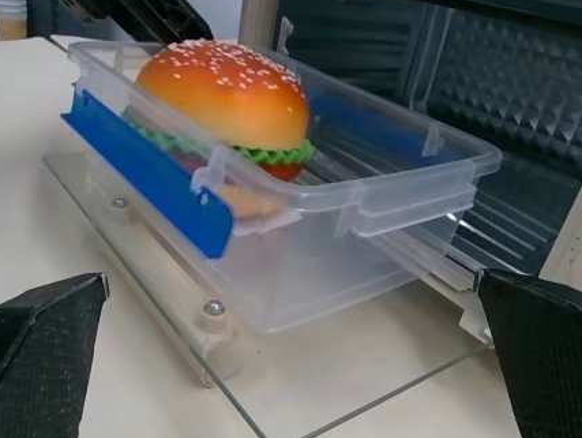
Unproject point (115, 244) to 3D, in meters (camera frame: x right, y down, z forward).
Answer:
(-0.097, 0.014, 0.294)

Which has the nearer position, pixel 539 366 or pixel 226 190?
pixel 539 366

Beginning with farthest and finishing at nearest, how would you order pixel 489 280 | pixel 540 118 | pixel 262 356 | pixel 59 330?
1. pixel 540 118
2. pixel 262 356
3. pixel 489 280
4. pixel 59 330

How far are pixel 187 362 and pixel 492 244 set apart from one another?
19.3 centimetres

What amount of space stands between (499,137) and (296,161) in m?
0.271

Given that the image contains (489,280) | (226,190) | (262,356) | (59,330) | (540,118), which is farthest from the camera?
(540,118)

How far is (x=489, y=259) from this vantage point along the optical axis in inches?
11.80

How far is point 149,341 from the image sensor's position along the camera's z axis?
0.784 feet

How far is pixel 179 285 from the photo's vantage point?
0.275 m

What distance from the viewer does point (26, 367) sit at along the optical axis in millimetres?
66

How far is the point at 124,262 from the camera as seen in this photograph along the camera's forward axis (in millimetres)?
285

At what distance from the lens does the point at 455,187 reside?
0.794 ft

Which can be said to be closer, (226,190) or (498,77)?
(226,190)

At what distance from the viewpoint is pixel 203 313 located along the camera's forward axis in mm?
247

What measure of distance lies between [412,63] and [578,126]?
0.491ft

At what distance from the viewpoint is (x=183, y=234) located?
221 millimetres

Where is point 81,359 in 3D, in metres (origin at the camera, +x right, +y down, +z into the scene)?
(-0.035, 0.023, 0.086)

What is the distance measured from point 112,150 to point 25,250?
0.271 ft

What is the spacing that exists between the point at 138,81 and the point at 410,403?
0.195 meters

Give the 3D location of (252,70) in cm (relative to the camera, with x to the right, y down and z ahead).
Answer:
(-1.8, -7.1, 26.0)

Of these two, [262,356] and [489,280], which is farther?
[262,356]

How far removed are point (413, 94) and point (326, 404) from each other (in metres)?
0.362

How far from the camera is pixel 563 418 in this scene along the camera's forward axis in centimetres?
7.4
